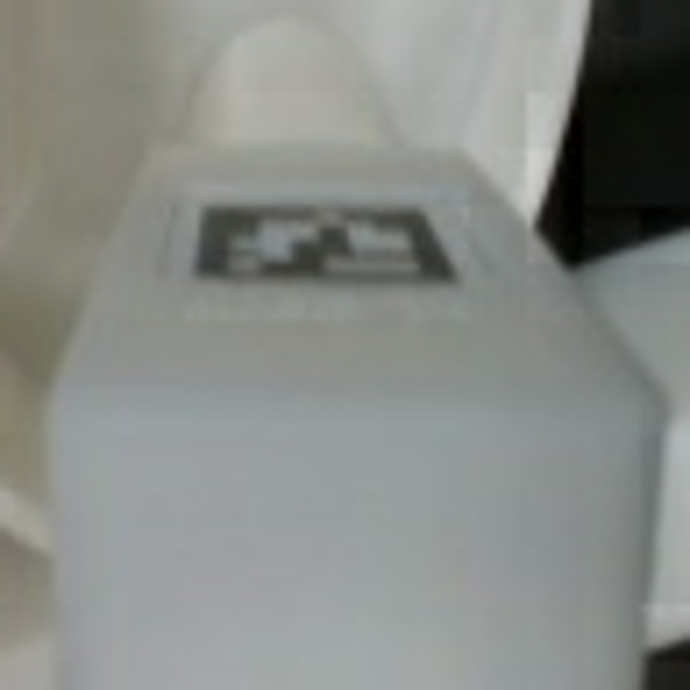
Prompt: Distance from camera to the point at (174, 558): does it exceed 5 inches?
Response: No

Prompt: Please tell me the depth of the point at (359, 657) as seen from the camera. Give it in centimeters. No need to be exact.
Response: Roughly 7 centimeters.

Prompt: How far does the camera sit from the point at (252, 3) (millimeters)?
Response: 154 millimeters or so.

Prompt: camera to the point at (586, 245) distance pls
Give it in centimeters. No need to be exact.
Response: The point at (586, 245) sits about 18 centimeters away.

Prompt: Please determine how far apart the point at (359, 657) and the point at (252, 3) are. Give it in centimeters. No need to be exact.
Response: 10 centimeters or so.

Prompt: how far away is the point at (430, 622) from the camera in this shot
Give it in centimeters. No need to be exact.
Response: About 7 centimeters from the camera.

